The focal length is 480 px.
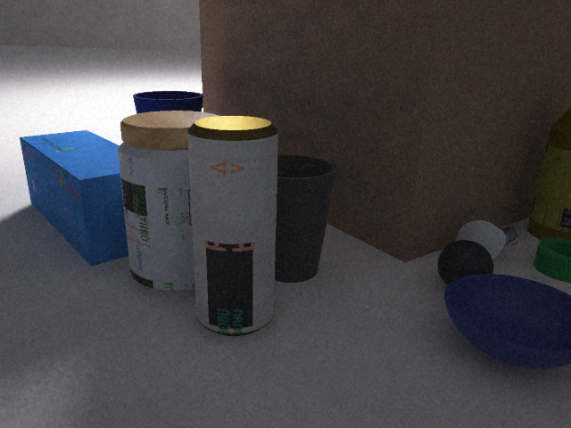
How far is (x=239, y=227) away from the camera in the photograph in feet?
0.905

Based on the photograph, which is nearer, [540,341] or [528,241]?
[540,341]

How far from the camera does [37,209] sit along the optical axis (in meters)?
0.503

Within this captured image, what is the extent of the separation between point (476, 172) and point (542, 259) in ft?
0.303

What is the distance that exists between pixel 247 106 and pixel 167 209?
0.922 feet

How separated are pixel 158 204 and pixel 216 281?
7.3 cm

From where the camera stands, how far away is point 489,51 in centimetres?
38.9

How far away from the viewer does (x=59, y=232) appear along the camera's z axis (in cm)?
44.7

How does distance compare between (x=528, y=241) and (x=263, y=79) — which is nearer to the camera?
(x=528, y=241)

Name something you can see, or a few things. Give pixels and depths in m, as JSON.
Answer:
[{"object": "cup", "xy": [302, 215], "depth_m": 0.347}, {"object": "box", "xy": [78, 191], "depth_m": 0.368}, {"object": "bowl", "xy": [523, 320], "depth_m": 0.326}]

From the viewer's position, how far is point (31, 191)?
0.504 meters

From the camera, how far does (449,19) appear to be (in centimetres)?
34.9

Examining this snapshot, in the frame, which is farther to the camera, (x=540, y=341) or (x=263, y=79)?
(x=263, y=79)

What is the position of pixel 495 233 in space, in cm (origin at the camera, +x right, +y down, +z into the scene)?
(17.4, 1.6, 39.9)

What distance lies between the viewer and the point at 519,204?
50.1cm

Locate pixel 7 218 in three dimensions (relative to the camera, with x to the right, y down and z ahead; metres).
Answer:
(-0.284, 0.004, 0.480)

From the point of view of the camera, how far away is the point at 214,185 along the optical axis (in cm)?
26.7

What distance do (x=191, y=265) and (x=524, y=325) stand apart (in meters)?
0.232
